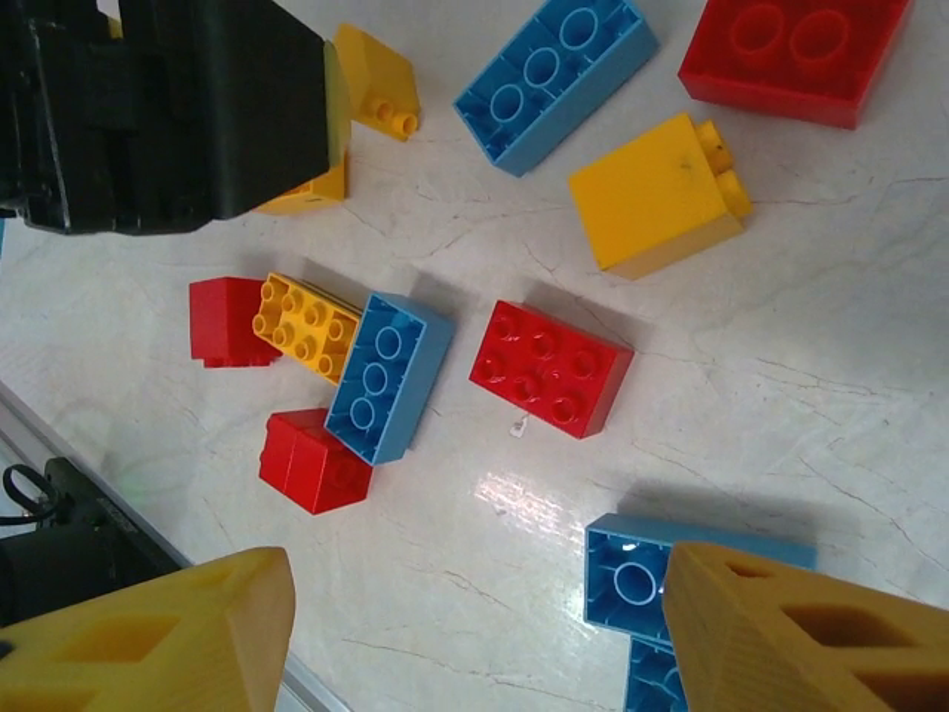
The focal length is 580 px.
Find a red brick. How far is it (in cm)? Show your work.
Pixel: (552, 370)
Edges: (481, 343), (614, 397)
Size in pixels = √((614 - 481)² + (397 - 343)²) = 144 px
Actual size ≈ 5.0 cm
Depth = focal length · actual size / size in pixels = 580 · 5.0 / 144 = 20.1 cm
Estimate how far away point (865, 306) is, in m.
0.163
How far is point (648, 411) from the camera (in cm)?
19.7
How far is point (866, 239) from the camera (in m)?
0.163
